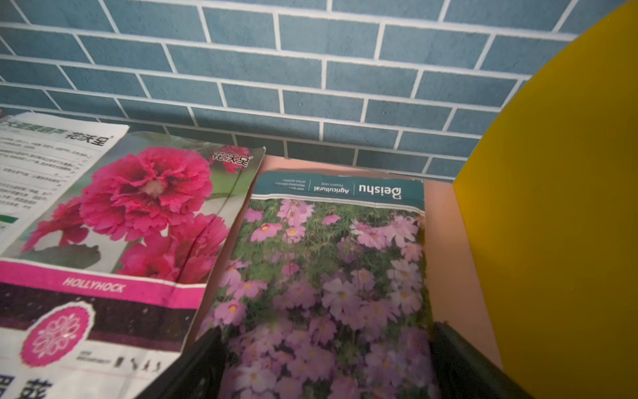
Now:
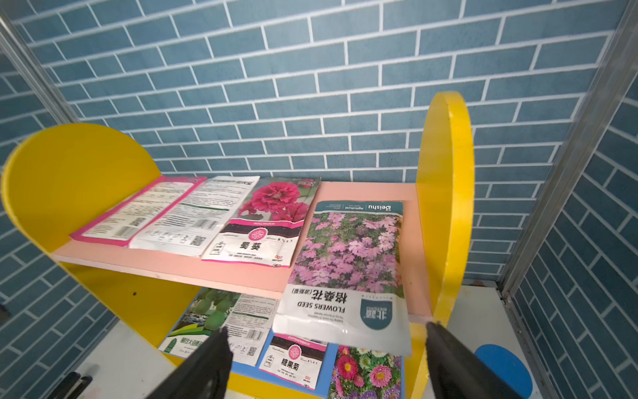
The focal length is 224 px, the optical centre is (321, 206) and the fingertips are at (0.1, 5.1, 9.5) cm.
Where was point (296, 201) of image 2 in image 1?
[199, 211]
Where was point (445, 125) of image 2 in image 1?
out of view
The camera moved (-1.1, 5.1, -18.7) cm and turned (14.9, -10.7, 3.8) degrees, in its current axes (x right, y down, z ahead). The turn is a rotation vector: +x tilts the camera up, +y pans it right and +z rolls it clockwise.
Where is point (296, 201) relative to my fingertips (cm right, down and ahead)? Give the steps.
Same point in image 1: (199, 211)
Lens distortion: small
Corrected for the turn = (199, 211) rotated by (-14.9, 10.7, -3.8) degrees = (247, 275)
Shift in y = 275 - 201 = 74 px
Pixels from centre = 275 - 206 = 69 px
Depth = (focal length * move down - pixels from centre * move ahead) / shift = (224 * 5.1 - 69 * (-18.7)) / 74 = (1142.4 - (-1290.3)) / 74 = 2432.7 / 74 = 32.9 cm
Right of the camera = (x - centre x) * depth / focal length = (296 - 321) * 32.9 / 224 = -3.7 cm
Down from the camera = (y - centre y) * depth / focal length = (201 - 206) * 32.9 / 224 = -0.7 cm
Offset = (right, down, depth) - fingertips = (-3.7, -0.7, 32.9) - (0.1, 5.1, 9.5) = (-3.8, -5.8, 23.4) cm
Between the fingers? no
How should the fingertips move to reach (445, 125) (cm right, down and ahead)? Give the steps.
Same point in image 1: out of view, so can't triangulate
Depth ~ 17.5 cm
Right of the camera ~ 9.6 cm
Down from the camera ~ -5.9 cm
Offset = (right, down, depth) - fingertips = (9.6, -5.9, 17.5) - (0.1, 5.1, 9.5) = (9.5, -11.0, 8.0) cm
Between the fingers? no
